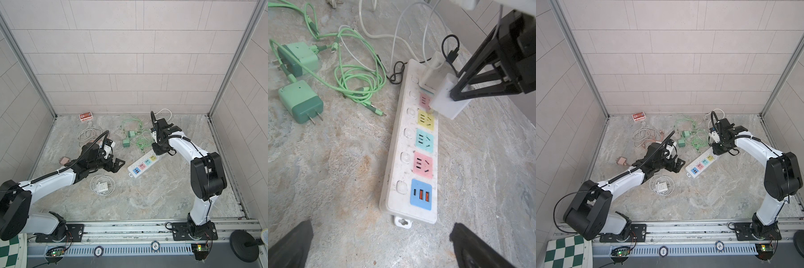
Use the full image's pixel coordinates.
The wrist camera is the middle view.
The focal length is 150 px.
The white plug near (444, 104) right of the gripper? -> Yes
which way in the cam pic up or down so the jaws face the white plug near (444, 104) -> Up
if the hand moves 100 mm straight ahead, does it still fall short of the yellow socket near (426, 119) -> Yes
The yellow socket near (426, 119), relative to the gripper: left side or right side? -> Right
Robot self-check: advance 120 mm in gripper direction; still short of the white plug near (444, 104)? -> Yes
